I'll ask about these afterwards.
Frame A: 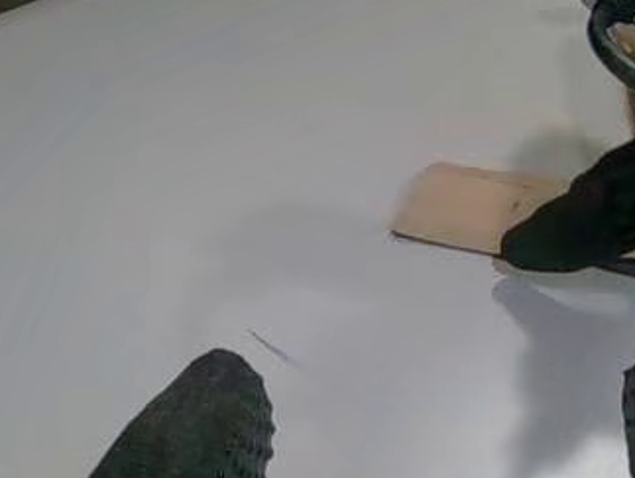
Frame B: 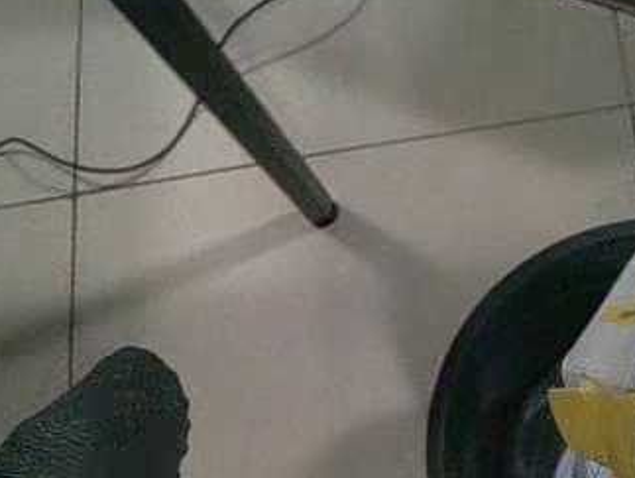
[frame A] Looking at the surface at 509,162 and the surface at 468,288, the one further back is the surface at 509,162.
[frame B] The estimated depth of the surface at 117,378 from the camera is 8.9 cm.
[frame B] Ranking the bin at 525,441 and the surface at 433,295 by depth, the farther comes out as the surface at 433,295.
